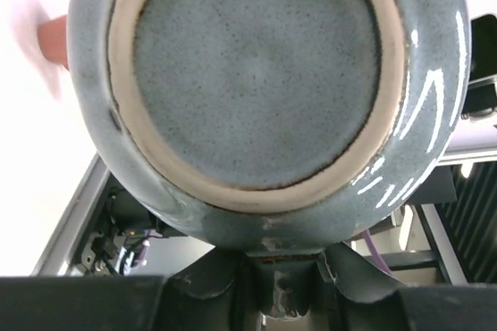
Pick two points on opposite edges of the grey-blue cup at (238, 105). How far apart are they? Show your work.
Actual size ≈ 8.3 cm
Edge pixels: (80, 105), (460, 105)
Size in the image = 460 - 80 = 380 px
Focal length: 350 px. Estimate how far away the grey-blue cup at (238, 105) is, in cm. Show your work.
Distance = focal length · actual size / size in the image = 350 · 8.3 / 380 = 7.6 cm
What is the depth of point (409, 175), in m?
0.078
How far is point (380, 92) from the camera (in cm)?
6.9
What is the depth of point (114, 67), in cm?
7.0
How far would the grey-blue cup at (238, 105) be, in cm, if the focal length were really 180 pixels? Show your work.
Distance = focal length · actual size / size in the image = 180 · 8.3 / 380 = 3.9 cm
